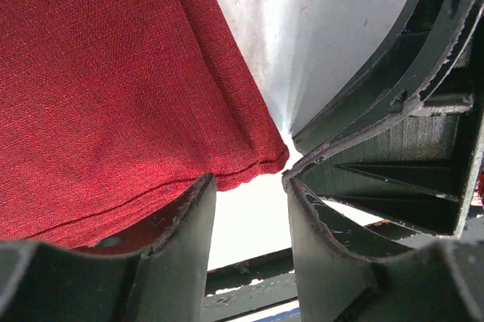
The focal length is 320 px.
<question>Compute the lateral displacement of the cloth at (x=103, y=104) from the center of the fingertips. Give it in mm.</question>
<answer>68 to the left</answer>
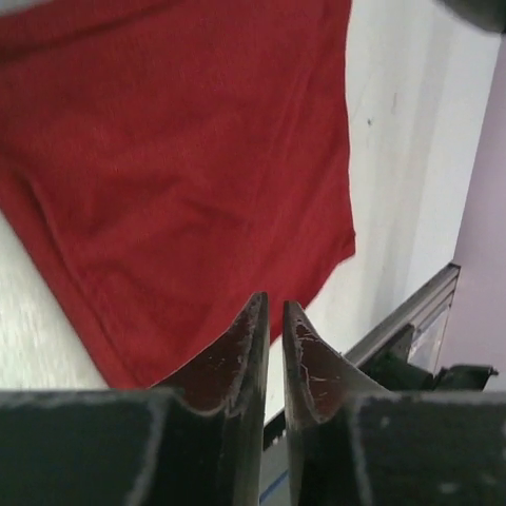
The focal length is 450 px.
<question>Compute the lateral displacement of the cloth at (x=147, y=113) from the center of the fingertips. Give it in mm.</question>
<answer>58 to the left</answer>
